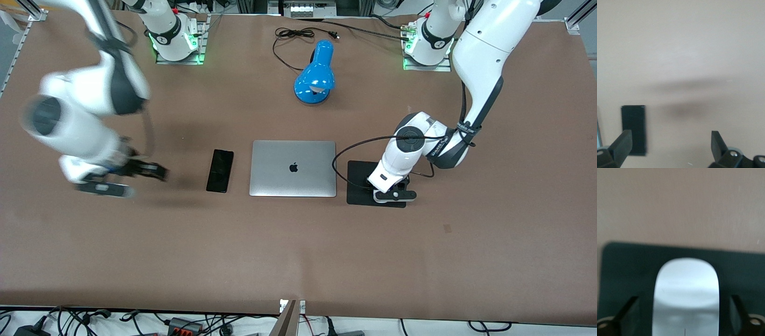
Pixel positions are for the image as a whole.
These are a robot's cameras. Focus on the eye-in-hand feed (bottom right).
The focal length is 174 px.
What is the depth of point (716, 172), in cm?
17.0
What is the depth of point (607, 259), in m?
0.172
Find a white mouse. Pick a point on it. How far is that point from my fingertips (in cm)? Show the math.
Where the fingertips would meet: at (685, 300), depth ≈ 16.4 cm
White mouse: at (685, 278), depth ≈ 15.9 cm
Ahead = object depth − fingertip depth = 15.9 − 16.4 = -0.5 cm
Right of the fingertips ≈ 0.0 cm
Down from the fingertips ≈ -2.3 cm
Distance = √(ahead² + right² + down²) = √((-0.5)² + 0.0² + (-2.3)²) = 2.4 cm
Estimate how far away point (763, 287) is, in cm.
17.1
